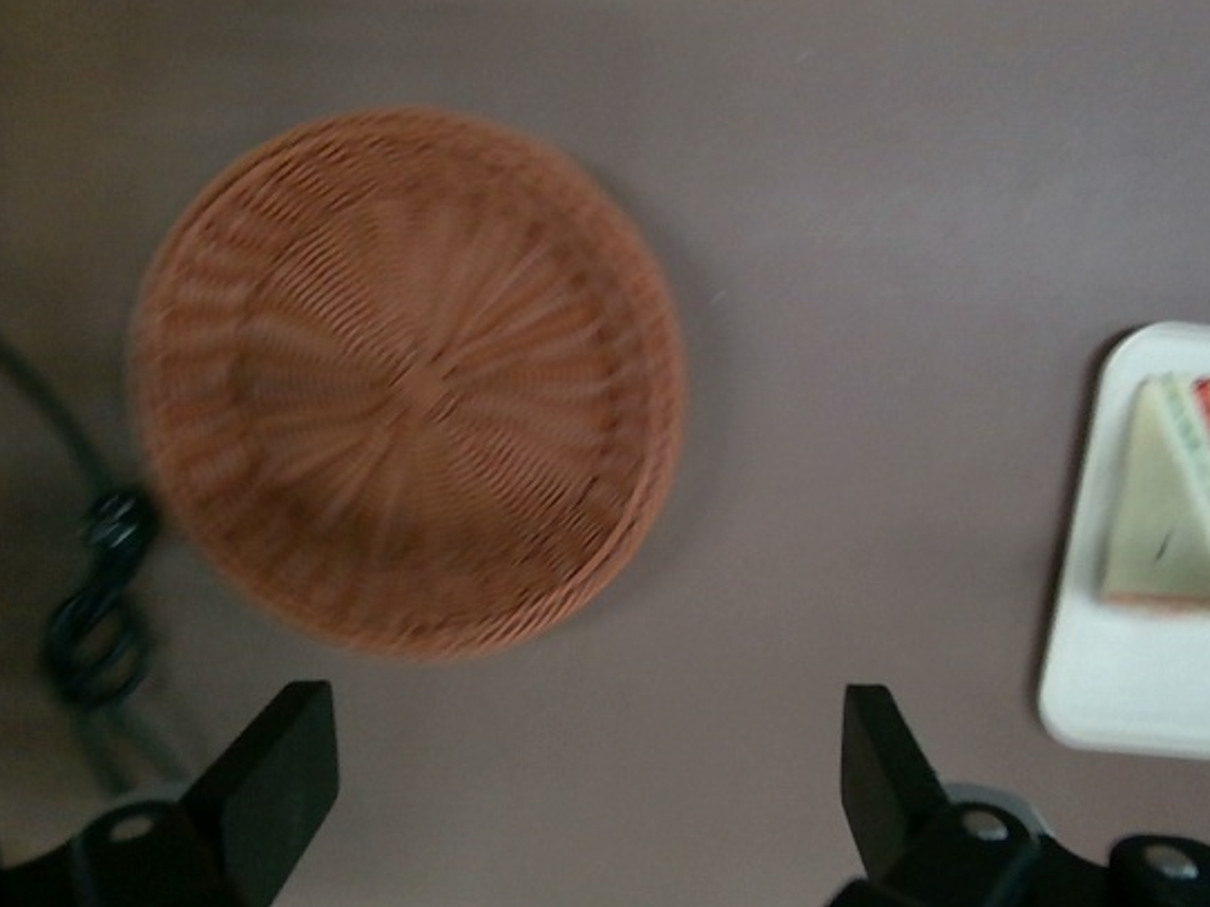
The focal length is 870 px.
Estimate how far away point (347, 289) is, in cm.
48.8
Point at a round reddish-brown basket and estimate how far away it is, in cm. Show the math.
Location: (407, 383)
Edge pixels: (142, 292), (674, 469)
Size in pixels = √((674 - 142)² + (469 - 292)²) = 561 px
True size ≈ 29.2 cm
Depth = focal length · true size / size in pixels = 870 · 29.2 / 561 = 45.3 cm
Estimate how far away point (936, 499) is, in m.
0.53
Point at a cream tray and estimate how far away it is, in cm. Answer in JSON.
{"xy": [1188, 704], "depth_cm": 54.4}
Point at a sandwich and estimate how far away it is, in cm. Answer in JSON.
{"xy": [1202, 505], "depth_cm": 47.2}
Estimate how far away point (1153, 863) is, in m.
0.10
